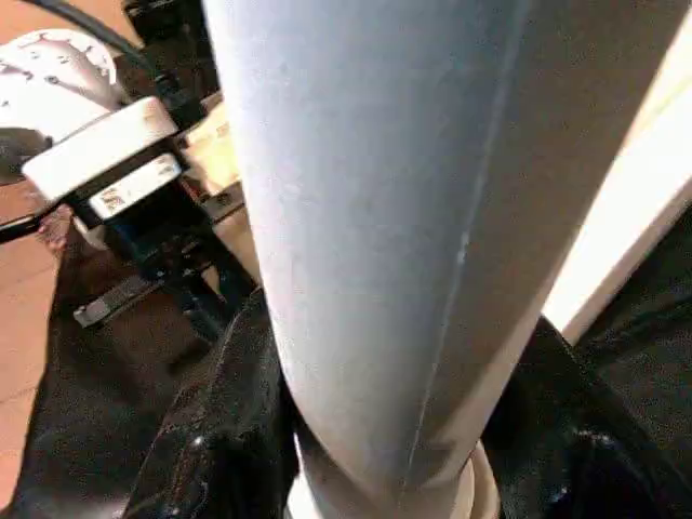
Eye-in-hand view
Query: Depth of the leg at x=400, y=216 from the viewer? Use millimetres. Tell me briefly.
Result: In camera coordinates, the leg at x=400, y=216 has a depth of 44 mm.
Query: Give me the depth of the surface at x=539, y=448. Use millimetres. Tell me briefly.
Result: In this image, the depth of the surface at x=539, y=448 is roughly 68 mm.
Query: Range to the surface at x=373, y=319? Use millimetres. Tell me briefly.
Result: The depth of the surface at x=373, y=319 is 53 mm.
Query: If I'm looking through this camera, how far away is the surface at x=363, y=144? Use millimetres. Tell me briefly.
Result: The distance from the camera to the surface at x=363, y=144 is 40 mm.
